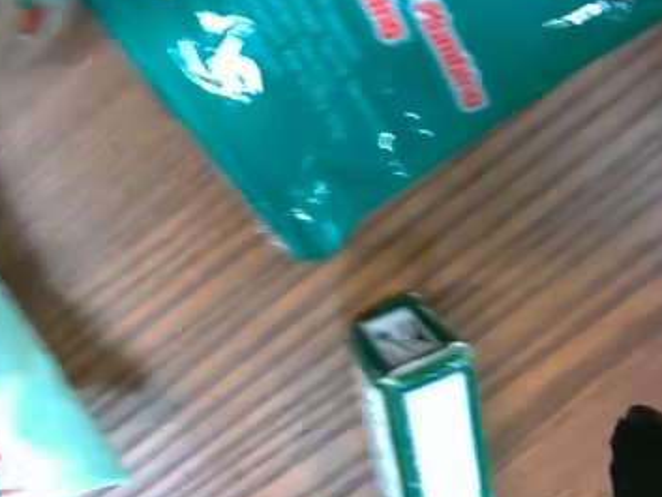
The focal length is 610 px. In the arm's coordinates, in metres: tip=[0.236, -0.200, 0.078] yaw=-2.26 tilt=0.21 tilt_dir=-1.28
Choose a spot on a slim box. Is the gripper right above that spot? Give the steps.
Slim box: pixel (424, 439)
Where the gripper would land: (265, 257)
Gap right in the picture ~ 0.042 m
Gap up in the picture ~ -0.045 m
Picture right, in the arm's axes = (cos(yaw), sin(yaw)) = (cos(-2.26), sin(-2.26)) = (-0.636, -0.772)
Picture up, in the arm's axes = (-sin(yaw), cos(yaw)) = (0.772, -0.636)
Move = gap right * picture right + gap up * picture up = 0.042 * (-0.636, -0.772) + (-0.045) * (0.772, -0.636) = (-0.061, -0.004) m
Target = tip + move = (0.236, -0.200) + (-0.061, -0.004) = (0.175, -0.204) m
Length of the move = sqrt((-0.061)**2 + (-0.004)**2) = 0.061 m
Lined up (within 0.02 m)? 0.061 >= 0.02, so no
